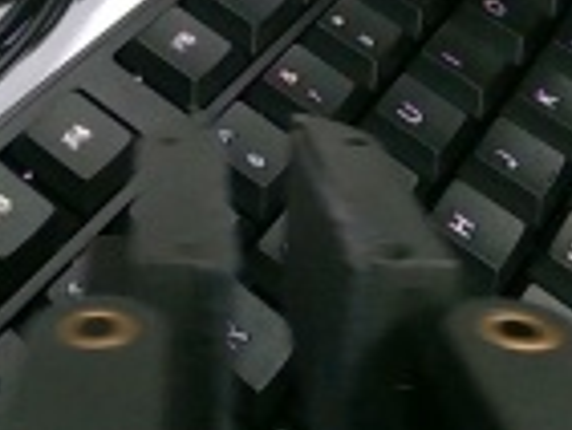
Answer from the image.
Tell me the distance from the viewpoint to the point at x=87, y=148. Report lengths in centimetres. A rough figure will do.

14 cm

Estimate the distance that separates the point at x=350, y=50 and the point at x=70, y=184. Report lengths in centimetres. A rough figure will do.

6 cm

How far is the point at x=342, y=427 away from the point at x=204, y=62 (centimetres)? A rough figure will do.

9 cm

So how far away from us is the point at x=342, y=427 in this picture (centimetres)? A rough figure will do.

8 cm

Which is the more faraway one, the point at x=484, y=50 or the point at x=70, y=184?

The point at x=484, y=50

